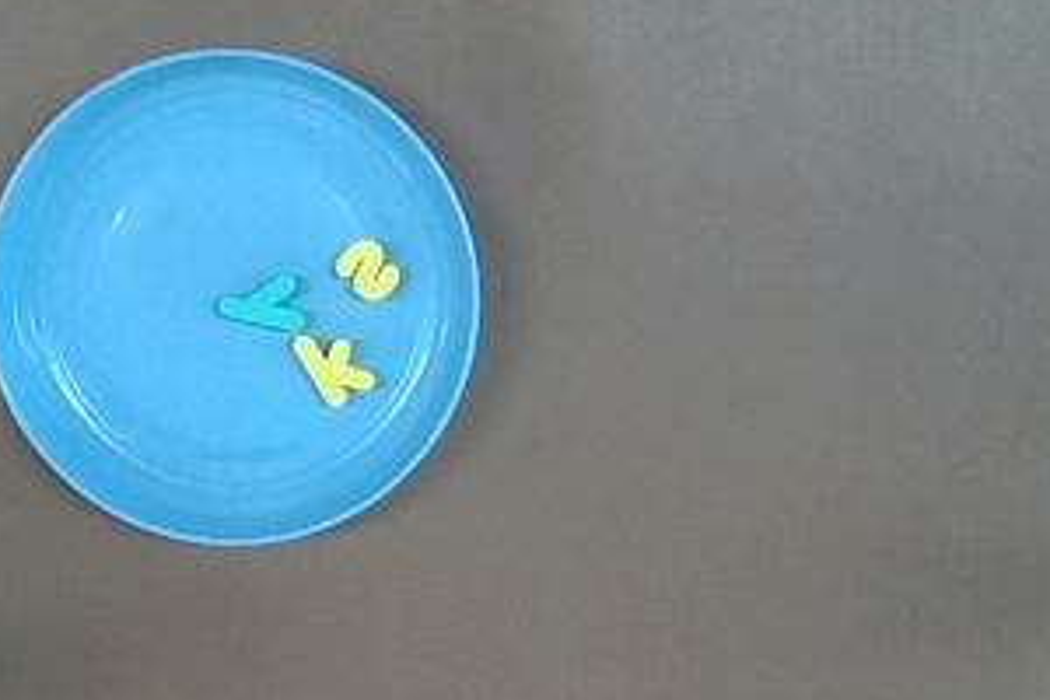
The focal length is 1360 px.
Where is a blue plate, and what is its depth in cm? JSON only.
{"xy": [180, 383], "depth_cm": 56.4}
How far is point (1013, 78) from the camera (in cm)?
55.4
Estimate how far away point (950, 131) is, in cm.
55.6
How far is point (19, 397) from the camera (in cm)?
54.5
